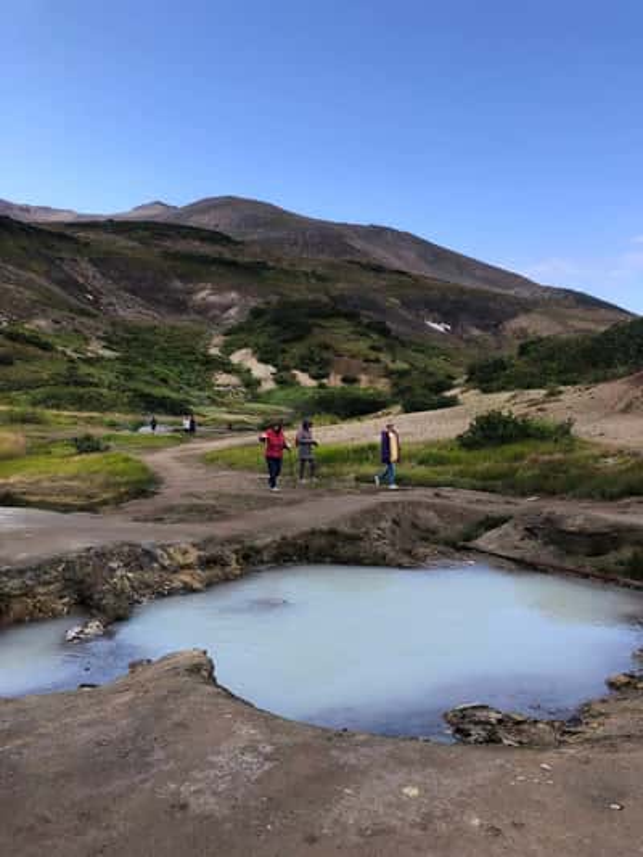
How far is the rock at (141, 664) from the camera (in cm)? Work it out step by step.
Edges: (127, 668), (152, 660)
Real span ~ 25.9 cm
Span in the image = sqrt((152 - 127)**2 + (668 - 660)**2) = 26 px
Focal length ~ 790 px
Distance from the camera = focal length * real span / span in the image = 790 * 25.9 / 26 = 787.0 cm
